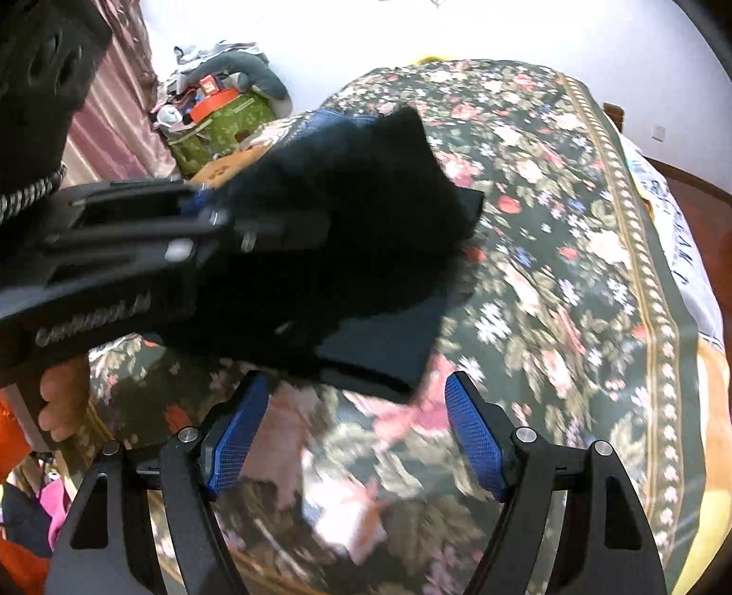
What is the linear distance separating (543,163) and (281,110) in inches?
69.28

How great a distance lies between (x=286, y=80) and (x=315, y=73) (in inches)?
7.72

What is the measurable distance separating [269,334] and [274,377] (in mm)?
24

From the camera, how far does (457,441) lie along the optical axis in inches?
4.68

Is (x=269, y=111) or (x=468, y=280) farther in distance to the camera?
(x=269, y=111)

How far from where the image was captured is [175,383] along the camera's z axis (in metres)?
0.147

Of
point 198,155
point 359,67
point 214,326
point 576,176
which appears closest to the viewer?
point 214,326

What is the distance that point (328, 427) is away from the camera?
0.406 feet

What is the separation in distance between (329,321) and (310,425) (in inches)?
2.25

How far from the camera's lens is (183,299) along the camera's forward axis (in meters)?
0.063

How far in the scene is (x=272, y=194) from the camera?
0.340 ft

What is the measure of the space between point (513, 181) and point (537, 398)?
0.908 ft

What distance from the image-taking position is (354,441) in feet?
0.390

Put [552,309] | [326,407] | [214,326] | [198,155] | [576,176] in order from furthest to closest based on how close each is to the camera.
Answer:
[198,155] → [576,176] → [552,309] → [214,326] → [326,407]

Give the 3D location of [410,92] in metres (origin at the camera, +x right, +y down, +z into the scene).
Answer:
(0.111, -0.494, 0.571)

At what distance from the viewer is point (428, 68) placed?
0.597 m

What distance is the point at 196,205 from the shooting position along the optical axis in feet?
0.339

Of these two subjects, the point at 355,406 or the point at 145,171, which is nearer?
the point at 355,406

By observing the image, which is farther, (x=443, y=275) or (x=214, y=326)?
(x=443, y=275)

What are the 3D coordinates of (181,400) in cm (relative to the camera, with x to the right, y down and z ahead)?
(-10.7, 6.0, 13.7)

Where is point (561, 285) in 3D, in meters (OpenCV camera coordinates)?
(0.202, -0.013, 0.251)

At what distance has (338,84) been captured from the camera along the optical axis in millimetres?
1308

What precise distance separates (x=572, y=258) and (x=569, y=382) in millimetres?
165
